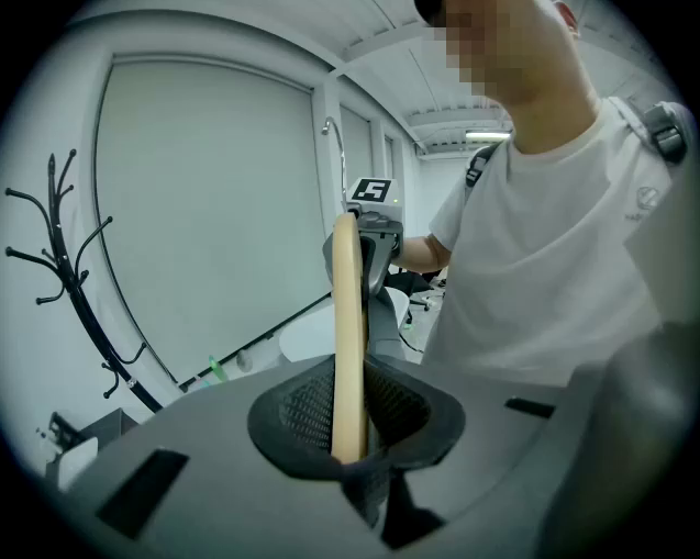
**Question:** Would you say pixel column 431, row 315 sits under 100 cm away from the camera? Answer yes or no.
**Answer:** no

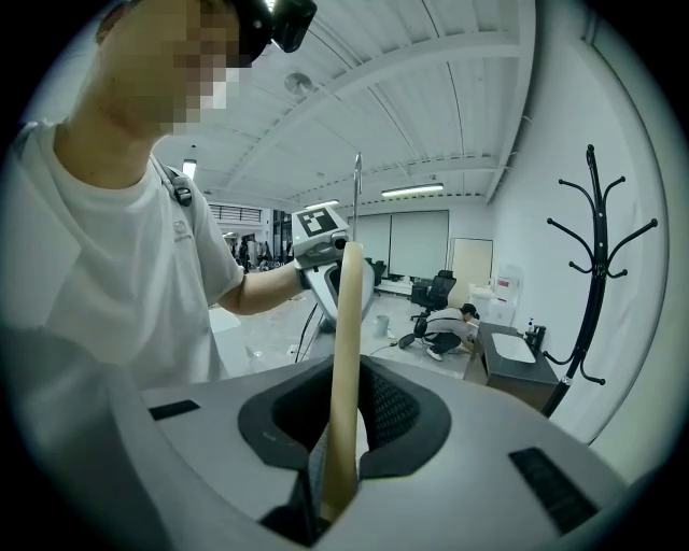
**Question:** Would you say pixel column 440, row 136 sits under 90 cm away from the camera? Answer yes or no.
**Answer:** no

